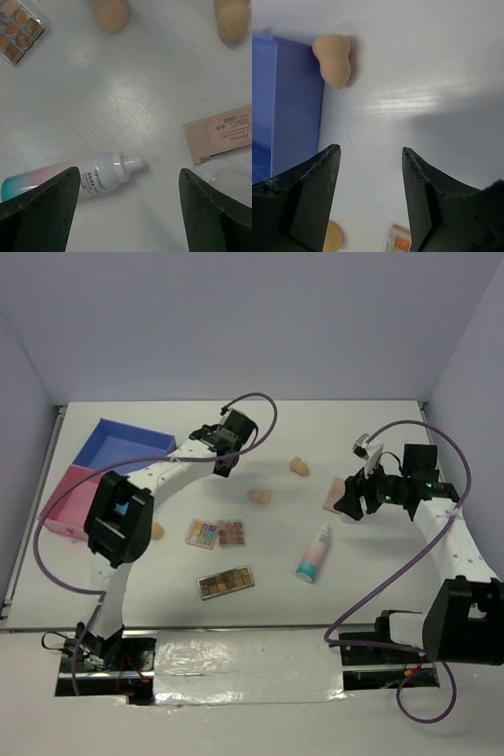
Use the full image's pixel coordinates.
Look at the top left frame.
gripper-closest of the white-pink-teal tube at [99, 173] and the beige compact at [235, 129] = the white-pink-teal tube
